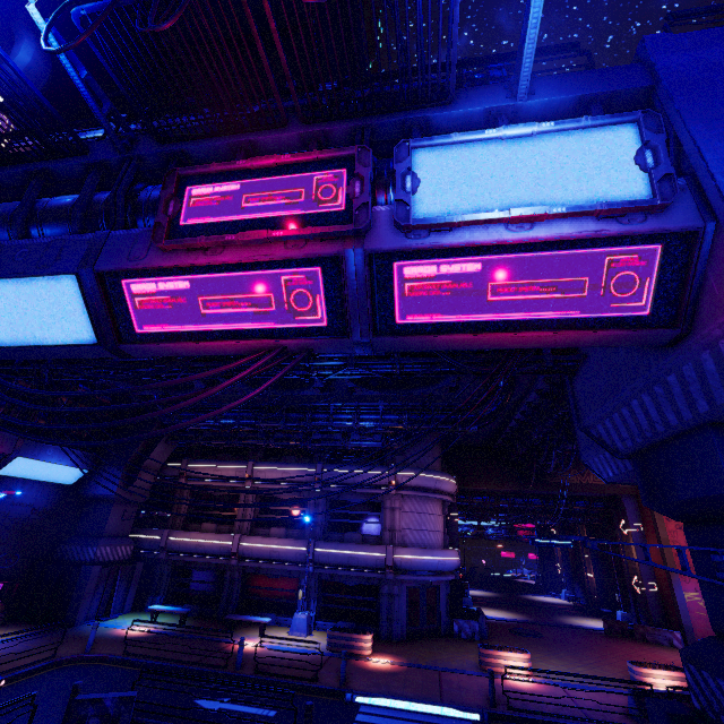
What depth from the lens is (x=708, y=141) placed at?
5.12m

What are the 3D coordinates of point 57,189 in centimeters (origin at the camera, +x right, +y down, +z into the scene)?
(-735, -416, 873)

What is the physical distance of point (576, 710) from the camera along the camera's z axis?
13055mm

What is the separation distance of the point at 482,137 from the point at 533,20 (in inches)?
75.1

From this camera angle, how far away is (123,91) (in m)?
6.74

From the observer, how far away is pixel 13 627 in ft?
59.4

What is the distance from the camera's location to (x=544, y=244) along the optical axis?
5.34m

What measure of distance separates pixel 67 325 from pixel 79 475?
827 inches

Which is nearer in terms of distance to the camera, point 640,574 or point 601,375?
point 601,375

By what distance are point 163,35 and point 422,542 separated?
24546 millimetres

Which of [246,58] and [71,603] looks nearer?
[71,603]

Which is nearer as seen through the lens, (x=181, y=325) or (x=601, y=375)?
(x=181, y=325)

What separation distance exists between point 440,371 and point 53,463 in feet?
75.7

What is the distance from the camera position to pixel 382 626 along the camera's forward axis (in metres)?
20.4

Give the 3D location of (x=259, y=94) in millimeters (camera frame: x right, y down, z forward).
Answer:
(-2313, -6045, 8180)

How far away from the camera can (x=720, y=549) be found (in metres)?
6.41

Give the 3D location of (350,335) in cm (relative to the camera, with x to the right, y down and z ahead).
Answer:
(-20, -46, 625)

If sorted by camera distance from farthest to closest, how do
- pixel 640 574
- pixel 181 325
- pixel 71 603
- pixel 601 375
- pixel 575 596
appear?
pixel 575 596 → pixel 640 574 → pixel 71 603 → pixel 601 375 → pixel 181 325

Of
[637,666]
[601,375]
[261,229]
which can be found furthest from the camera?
[637,666]

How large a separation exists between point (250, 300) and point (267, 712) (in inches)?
546

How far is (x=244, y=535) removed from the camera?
23344mm

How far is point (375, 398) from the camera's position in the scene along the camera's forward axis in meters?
21.9

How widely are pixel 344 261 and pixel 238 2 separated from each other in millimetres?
64504
